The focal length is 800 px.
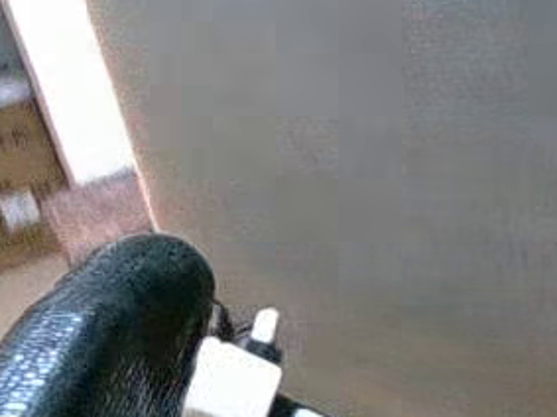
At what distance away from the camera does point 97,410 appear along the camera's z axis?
7.1 centimetres

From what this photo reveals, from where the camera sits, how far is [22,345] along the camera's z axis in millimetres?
74

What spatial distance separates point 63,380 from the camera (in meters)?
0.070

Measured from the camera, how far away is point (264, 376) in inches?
5.46

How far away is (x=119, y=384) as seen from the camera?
0.076 metres

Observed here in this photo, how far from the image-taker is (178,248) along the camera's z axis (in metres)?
0.100

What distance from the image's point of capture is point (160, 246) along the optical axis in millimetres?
98

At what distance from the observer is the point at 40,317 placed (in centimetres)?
7.9
